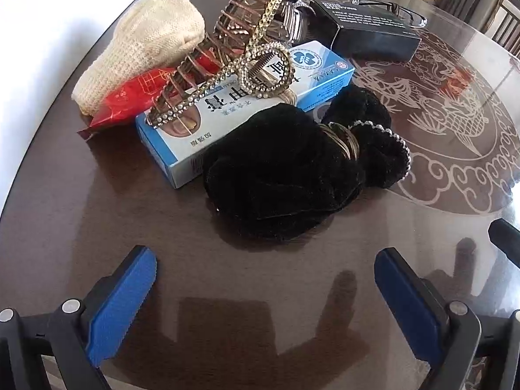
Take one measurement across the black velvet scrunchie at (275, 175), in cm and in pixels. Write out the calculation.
True size ≈ 5.6 cm
Edges: (273, 107), (330, 214)
Size in pixels = √((330 − 273)² + (214 − 107)²) = 121 px
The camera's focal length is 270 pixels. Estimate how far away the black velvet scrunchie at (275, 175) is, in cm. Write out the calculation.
Depth = focal length × true size ÷ size in pixels = 270 × 5.6 ÷ 121 = 12.5 cm
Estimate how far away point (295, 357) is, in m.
0.103
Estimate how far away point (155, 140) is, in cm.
12.7
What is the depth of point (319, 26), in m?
0.217
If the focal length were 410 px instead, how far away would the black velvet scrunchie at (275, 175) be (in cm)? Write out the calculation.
Depth = focal length × true size ÷ size in pixels = 410 × 5.6 ÷ 121 = 19.0 cm
